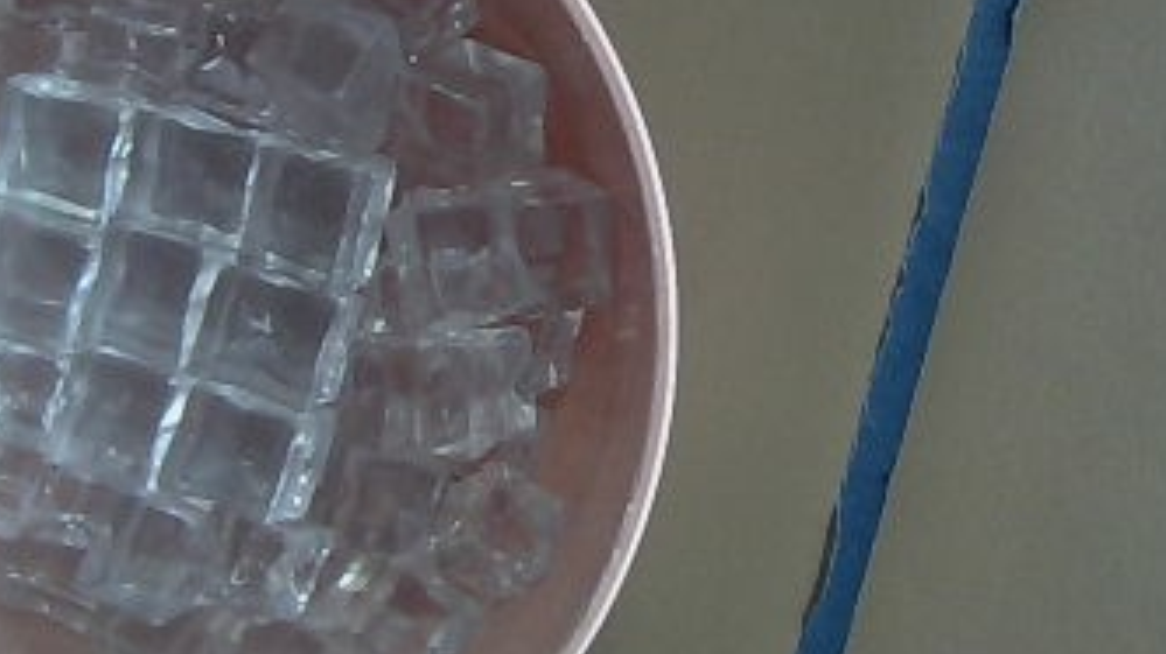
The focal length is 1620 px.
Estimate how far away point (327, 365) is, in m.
0.308
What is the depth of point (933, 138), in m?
0.352
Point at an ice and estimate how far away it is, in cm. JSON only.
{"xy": [330, 57], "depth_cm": 30.7}
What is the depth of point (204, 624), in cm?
31.9
